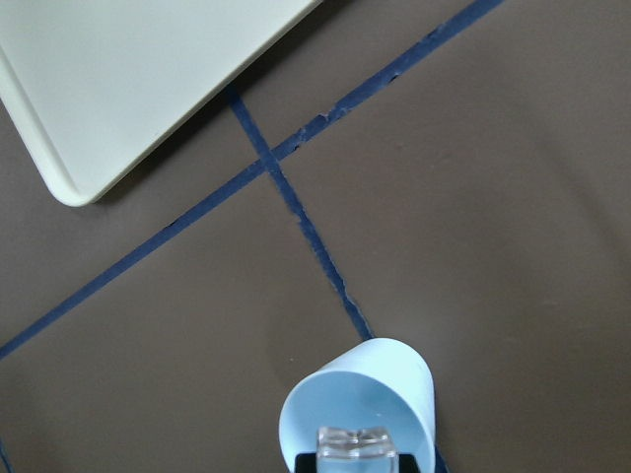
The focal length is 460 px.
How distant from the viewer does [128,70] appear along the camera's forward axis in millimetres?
344

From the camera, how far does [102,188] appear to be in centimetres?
35.4

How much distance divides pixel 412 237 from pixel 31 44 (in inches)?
13.87

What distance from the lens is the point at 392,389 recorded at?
0.209 meters

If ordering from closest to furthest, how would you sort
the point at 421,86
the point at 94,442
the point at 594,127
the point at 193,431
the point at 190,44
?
the point at 594,127 → the point at 421,86 → the point at 190,44 → the point at 193,431 → the point at 94,442

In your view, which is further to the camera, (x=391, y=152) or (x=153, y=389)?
(x=153, y=389)

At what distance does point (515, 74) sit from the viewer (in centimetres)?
25.3

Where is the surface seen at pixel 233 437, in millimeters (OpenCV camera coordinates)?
(-63, 153, 345)

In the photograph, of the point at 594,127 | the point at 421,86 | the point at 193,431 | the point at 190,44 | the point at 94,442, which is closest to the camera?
the point at 594,127

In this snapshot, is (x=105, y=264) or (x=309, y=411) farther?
(x=105, y=264)

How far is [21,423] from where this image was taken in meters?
0.431

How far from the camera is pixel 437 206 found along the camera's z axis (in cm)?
27.5

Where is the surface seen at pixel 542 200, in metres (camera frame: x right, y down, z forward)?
(0.126, -0.019, 0.254)

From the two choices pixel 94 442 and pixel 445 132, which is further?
pixel 94 442

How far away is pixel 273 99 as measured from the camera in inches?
12.08

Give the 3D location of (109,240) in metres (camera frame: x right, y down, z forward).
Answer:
(-0.168, 0.005, 0.370)

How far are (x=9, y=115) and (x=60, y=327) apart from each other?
0.192 metres

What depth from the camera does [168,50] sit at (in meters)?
0.330

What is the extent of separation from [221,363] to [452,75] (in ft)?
0.833

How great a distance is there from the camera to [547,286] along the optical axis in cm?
25.8

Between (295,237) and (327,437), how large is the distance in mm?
171

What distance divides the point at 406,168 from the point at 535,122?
7.5 centimetres

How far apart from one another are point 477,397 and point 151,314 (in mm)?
247
